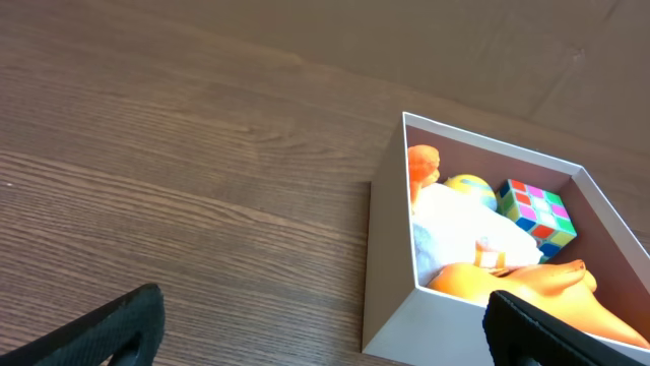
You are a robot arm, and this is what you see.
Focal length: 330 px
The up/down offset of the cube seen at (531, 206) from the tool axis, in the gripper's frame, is 86 millimeters down.
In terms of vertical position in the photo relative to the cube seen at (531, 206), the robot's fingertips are further down.
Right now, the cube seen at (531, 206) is 296 millimeters from the gripper tips.
